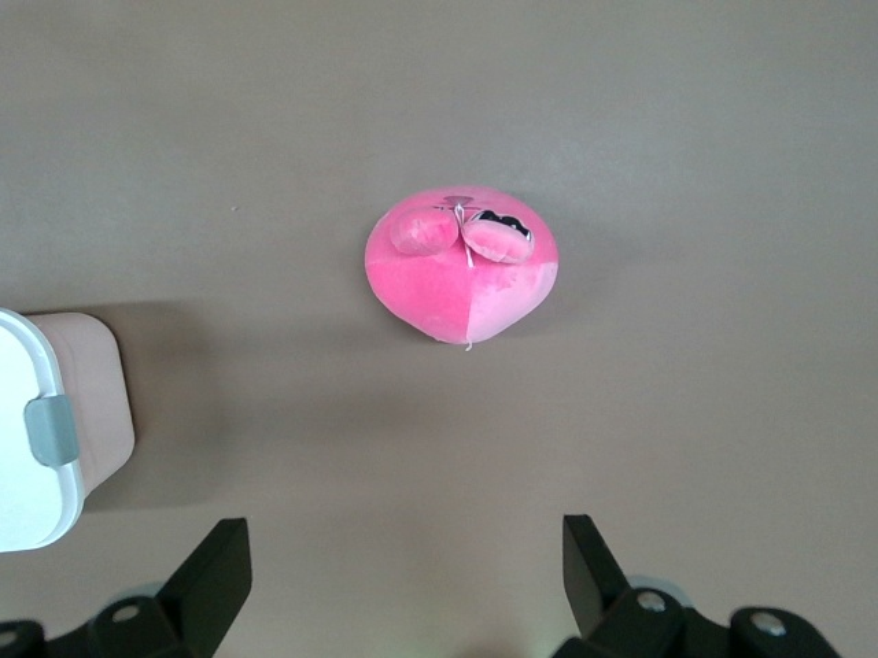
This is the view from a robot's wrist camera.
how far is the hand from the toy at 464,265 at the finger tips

About 0.298 m

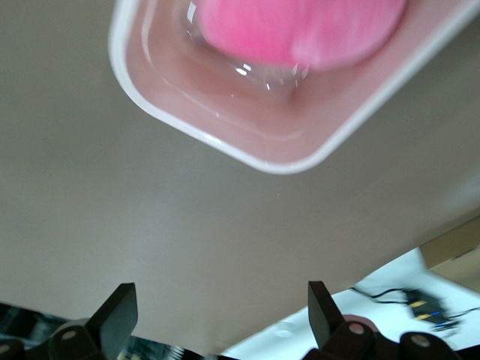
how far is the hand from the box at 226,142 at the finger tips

About 0.184 m

